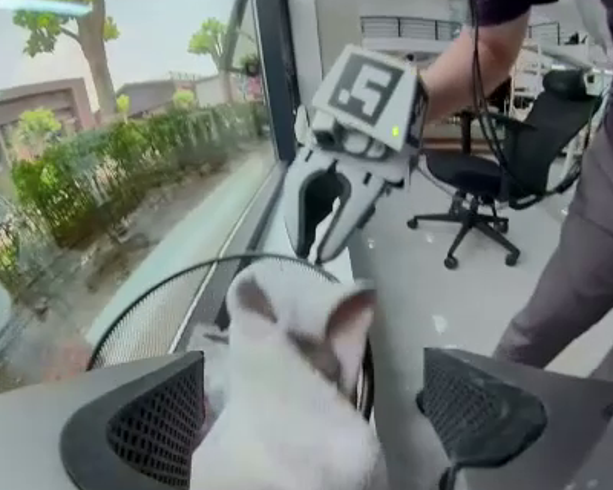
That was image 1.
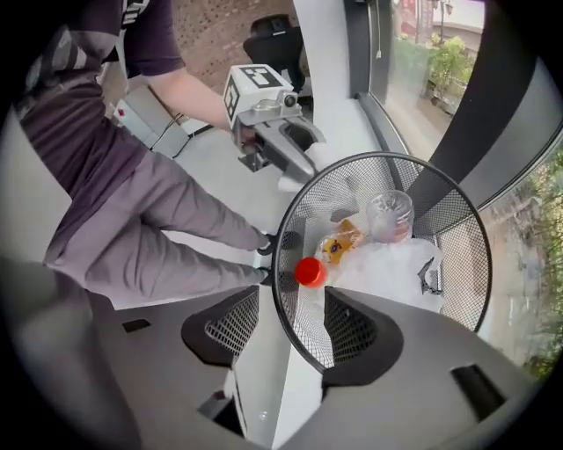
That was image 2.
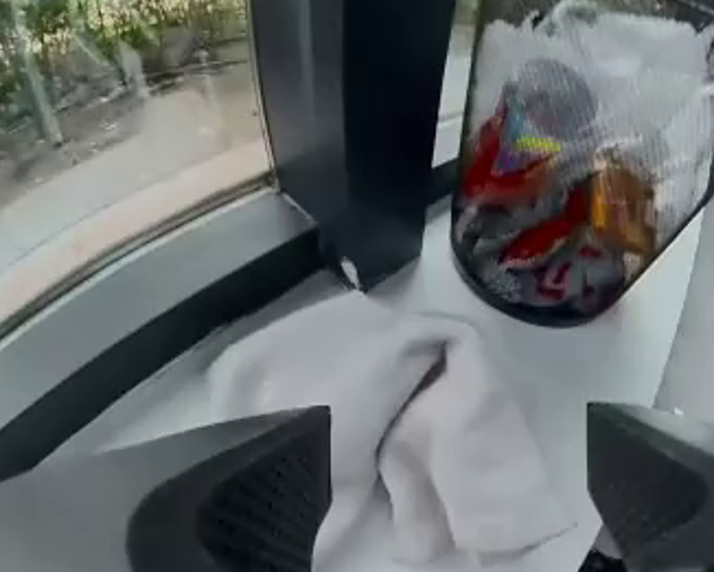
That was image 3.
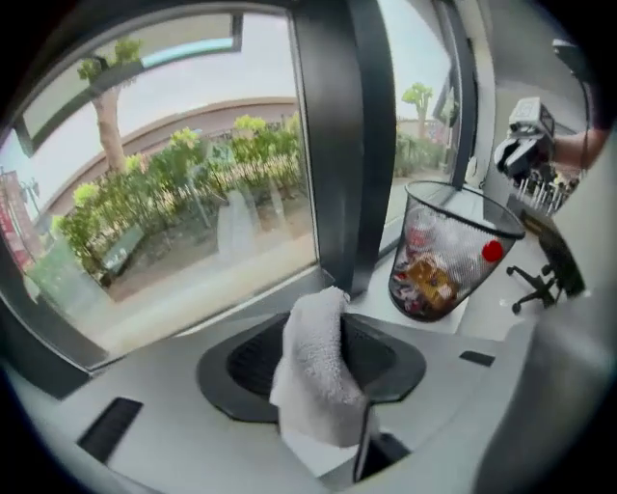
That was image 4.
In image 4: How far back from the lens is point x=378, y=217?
Around 0.23 m.

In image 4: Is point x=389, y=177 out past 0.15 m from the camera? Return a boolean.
true

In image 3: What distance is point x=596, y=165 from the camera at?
0.14 m or so.

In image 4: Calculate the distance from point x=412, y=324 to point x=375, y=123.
0.38 m or so.

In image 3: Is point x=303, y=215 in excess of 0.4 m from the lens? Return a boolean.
false

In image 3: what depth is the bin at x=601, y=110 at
It's 0.12 m away.

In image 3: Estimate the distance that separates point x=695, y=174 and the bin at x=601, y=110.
Looks like 0.07 m.

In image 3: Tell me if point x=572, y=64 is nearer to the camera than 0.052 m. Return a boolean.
false

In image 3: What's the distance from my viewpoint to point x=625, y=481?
Maybe 0.06 m.

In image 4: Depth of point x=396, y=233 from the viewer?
It's about 0.45 m away.

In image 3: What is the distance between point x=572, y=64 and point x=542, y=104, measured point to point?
approx 0.03 m

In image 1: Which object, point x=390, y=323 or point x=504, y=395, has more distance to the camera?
The farther one is point x=390, y=323.

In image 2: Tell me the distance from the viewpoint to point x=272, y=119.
I'd estimate 0.14 m.

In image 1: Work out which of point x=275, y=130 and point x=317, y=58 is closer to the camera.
That's point x=275, y=130.

